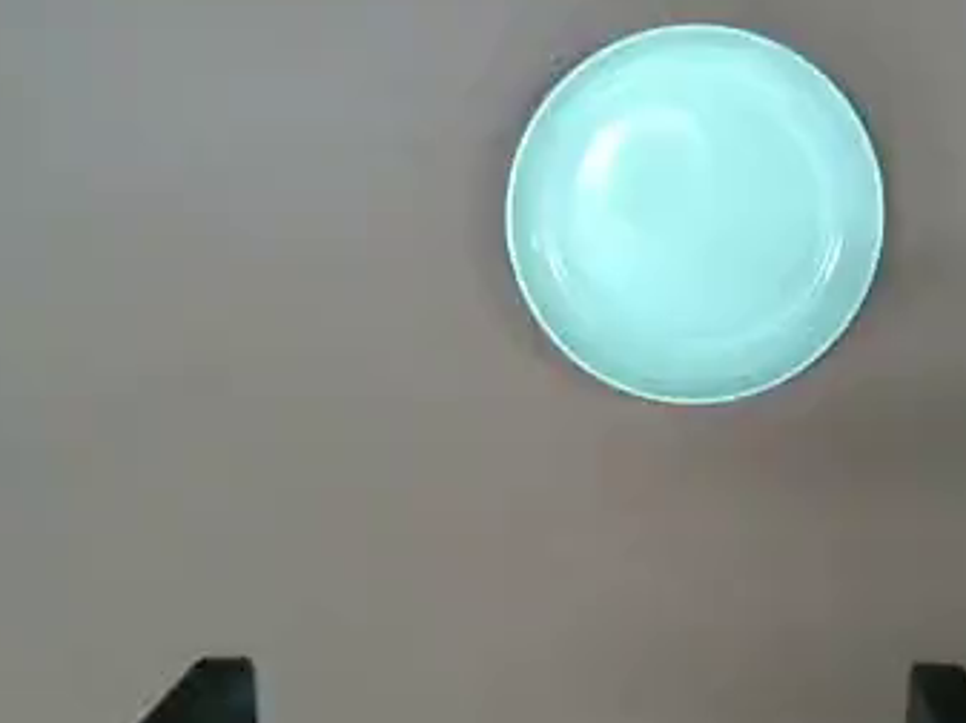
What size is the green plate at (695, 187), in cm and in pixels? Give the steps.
Real size ≈ 19.9 cm
Edges: (695, 27), (695, 403)
Size in the image = 403 - 27 = 376 px
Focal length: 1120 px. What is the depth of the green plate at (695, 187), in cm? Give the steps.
Depth = focal length × real size / size in the image = 1120 × 19.9 / 376 = 59.3 cm
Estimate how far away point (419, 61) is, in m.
0.60
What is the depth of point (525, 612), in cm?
64.2
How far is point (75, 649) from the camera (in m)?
0.64
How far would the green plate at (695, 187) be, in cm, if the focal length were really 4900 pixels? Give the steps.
Depth = focal length × real size / size in the image = 4900 × 19.9 / 376 = 259.3 cm
